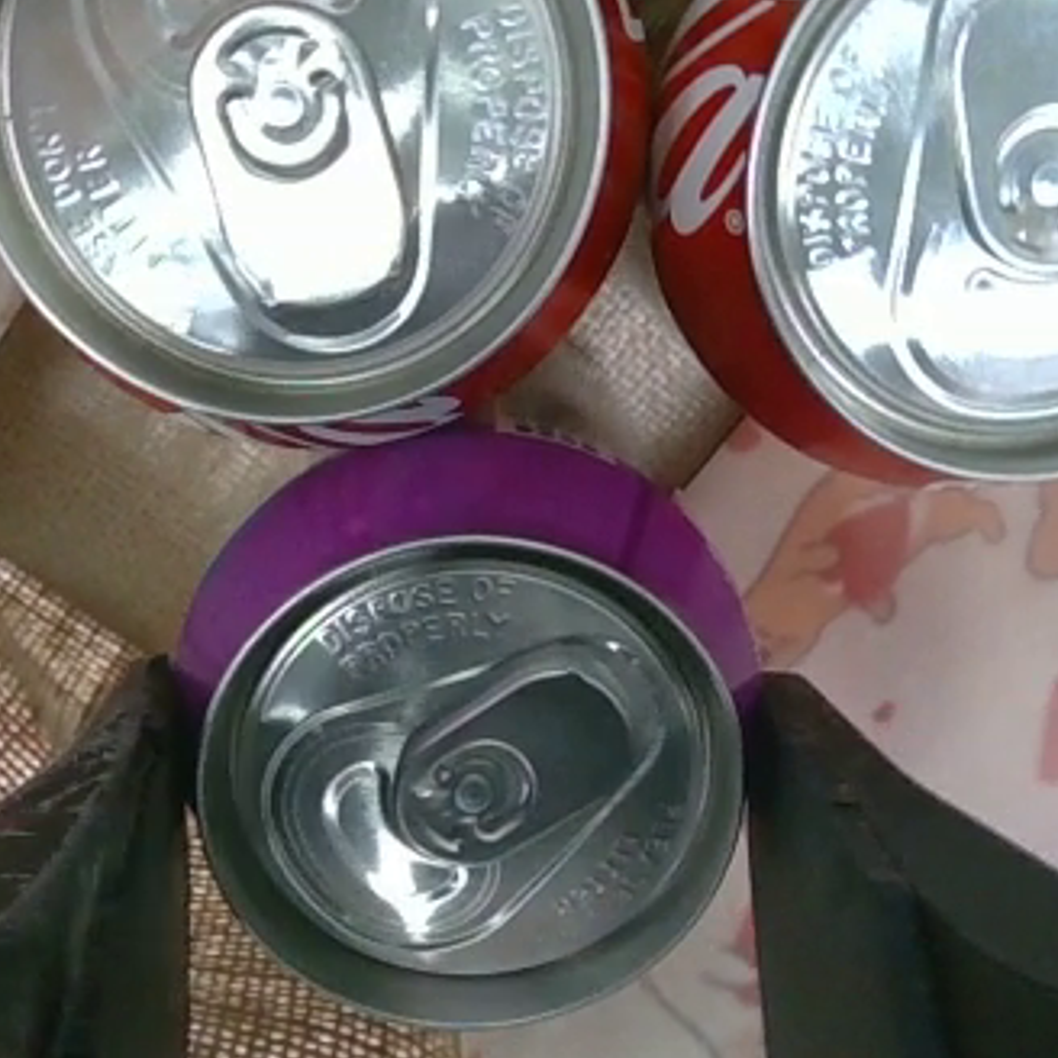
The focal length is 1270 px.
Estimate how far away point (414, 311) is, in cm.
11.1
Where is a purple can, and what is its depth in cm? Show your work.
Pixel: (466, 662)
Edges: (437, 435), (514, 1020)
Size in the image = sqrt((514 - 437)**2 + (1020 - 435)**2) = 590 px
True size ~ 5.7 cm
Depth = focal length * true size / size in the image = 1270 * 5.7 / 590 = 12.3 cm
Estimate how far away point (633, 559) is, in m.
0.117
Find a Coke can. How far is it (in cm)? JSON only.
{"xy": [301, 75], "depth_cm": 10.5}
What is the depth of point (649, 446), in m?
0.233
